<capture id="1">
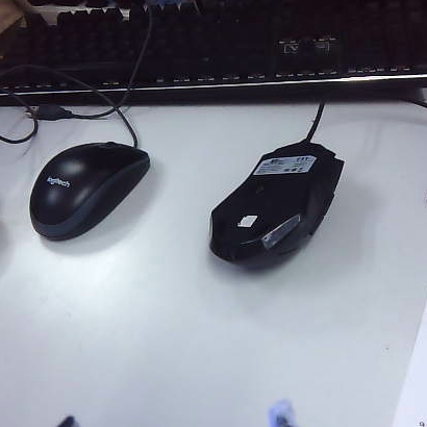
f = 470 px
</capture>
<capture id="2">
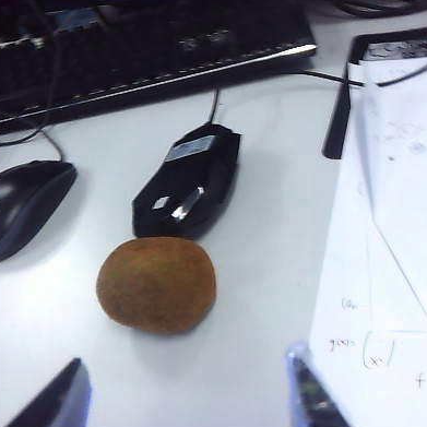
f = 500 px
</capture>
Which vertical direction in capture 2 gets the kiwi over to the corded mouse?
Up.
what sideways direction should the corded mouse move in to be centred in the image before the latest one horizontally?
Right.
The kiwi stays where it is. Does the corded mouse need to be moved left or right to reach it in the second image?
Right.
